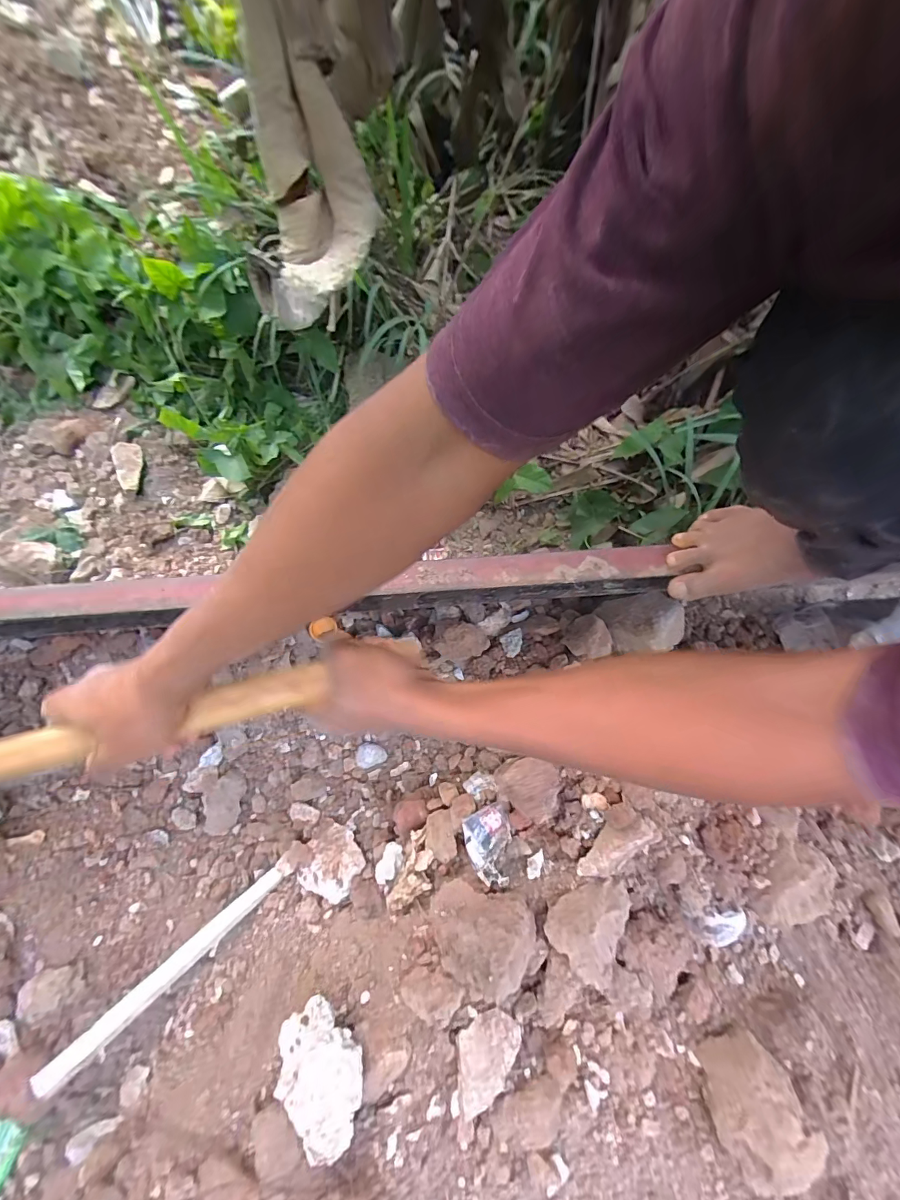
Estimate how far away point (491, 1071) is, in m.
0.440
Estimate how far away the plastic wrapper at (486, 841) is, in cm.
53.1
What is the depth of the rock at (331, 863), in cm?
59.8
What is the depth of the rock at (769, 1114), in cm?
44.1
